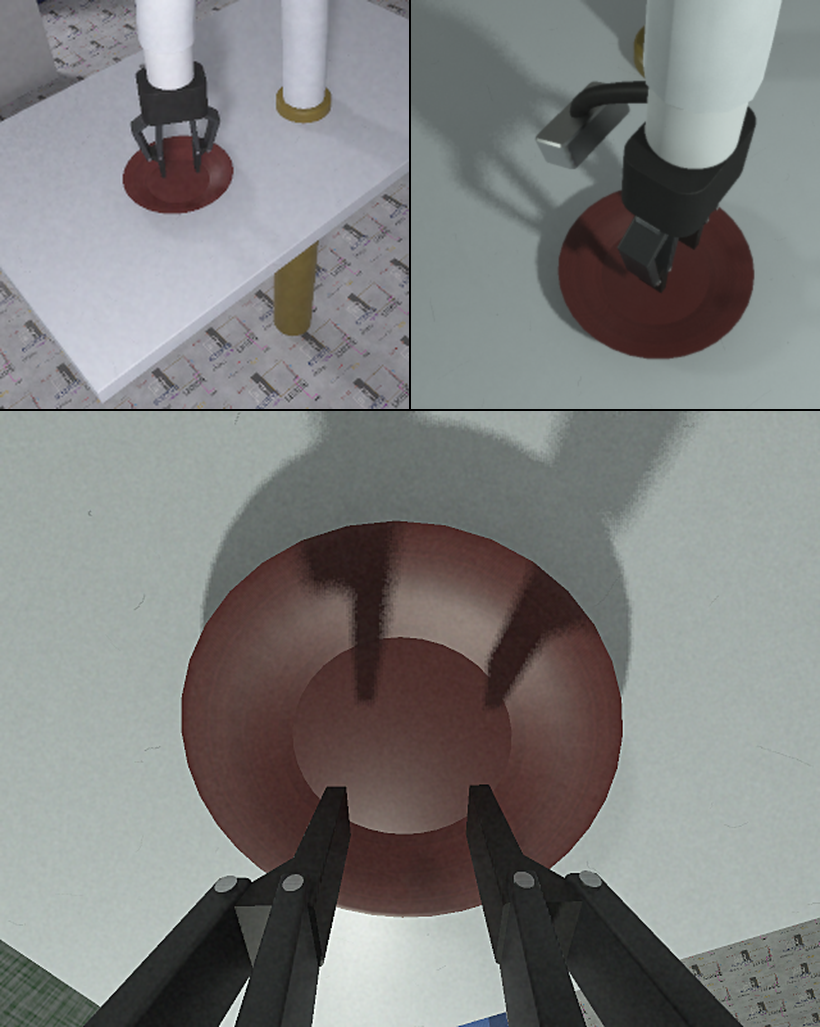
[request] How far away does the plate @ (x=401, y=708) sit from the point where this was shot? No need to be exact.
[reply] 138 millimeters
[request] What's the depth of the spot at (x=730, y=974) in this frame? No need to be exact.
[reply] 1198 millimeters
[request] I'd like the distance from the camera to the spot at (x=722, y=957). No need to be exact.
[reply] 1163 millimeters
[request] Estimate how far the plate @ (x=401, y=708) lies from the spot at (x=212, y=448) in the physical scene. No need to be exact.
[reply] 105 millimeters
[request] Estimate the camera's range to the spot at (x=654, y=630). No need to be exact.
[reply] 129 millimeters
